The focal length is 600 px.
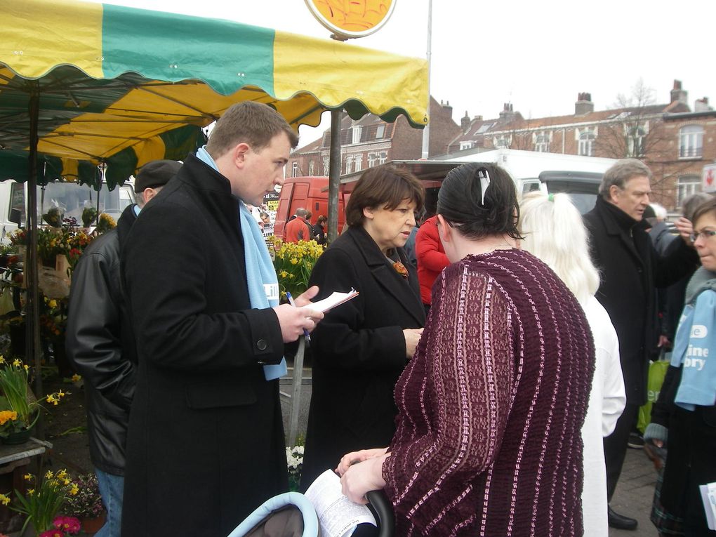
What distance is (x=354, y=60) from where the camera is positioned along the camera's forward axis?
337 cm

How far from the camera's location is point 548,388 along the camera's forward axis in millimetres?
1320

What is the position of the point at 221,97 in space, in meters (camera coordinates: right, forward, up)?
(-1.07, 4.69, 1.34)

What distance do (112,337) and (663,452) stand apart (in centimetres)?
262

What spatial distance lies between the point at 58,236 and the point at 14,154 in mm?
2322

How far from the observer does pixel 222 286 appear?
1819mm

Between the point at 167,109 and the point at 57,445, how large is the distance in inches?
111

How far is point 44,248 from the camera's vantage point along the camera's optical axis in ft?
20.7

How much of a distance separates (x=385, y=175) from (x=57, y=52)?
1.53m

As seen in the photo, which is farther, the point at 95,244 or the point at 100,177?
the point at 100,177

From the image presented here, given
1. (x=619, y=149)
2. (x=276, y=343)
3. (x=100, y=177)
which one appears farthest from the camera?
(x=619, y=149)

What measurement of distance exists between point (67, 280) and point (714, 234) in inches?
226

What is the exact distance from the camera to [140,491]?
5.85ft

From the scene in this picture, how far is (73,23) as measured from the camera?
2.62m

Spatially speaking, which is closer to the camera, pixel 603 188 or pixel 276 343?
pixel 276 343

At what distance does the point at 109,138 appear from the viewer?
261 inches

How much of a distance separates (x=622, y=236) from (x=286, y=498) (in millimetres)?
2758

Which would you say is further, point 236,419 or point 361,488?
point 236,419

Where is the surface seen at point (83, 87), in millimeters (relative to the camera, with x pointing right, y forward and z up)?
(-1825, 3957, 1203)

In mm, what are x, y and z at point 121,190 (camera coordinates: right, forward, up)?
(-5554, 13969, 1827)

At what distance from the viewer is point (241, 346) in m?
1.71

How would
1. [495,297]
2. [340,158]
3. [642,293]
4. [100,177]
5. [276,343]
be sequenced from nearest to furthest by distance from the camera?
[495,297], [276,343], [642,293], [340,158], [100,177]

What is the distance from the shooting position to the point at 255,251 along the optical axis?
78.6 inches
